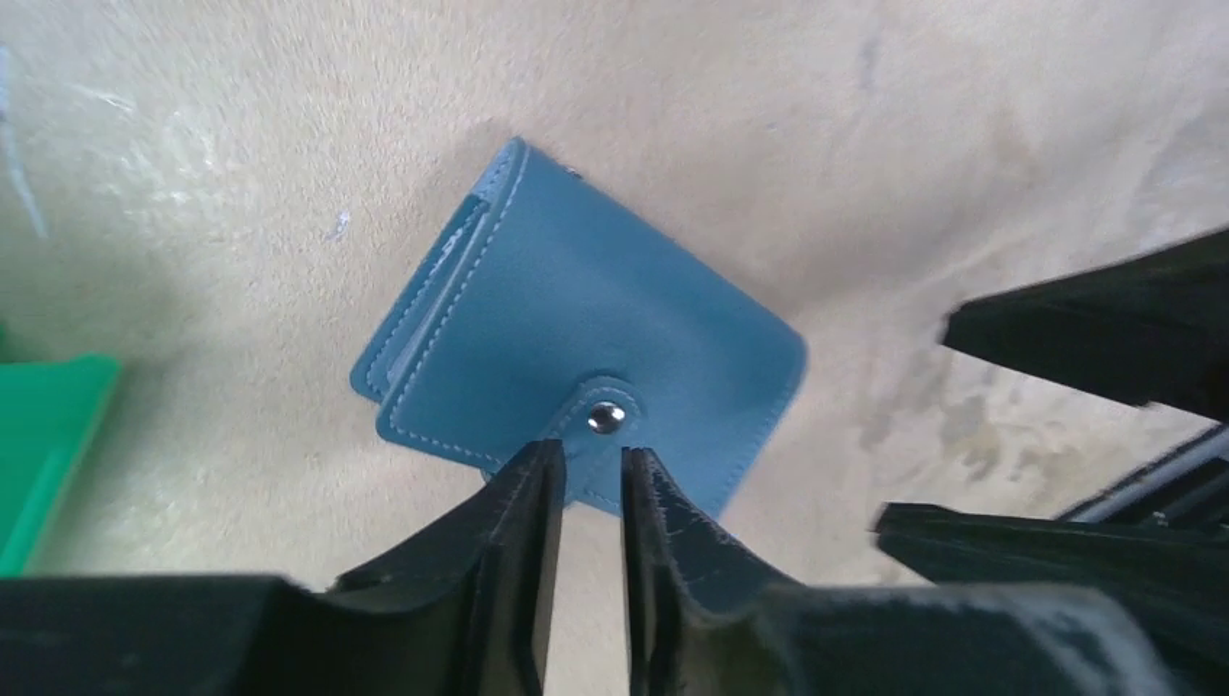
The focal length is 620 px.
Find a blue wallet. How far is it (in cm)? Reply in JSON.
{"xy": [565, 334], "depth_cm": 15.4}
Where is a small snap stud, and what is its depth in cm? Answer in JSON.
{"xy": [607, 413], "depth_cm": 16.2}
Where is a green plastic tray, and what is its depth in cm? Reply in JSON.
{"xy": [52, 392], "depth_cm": 10.7}
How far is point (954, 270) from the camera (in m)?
0.22
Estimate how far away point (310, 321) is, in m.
0.15
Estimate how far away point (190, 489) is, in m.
0.15
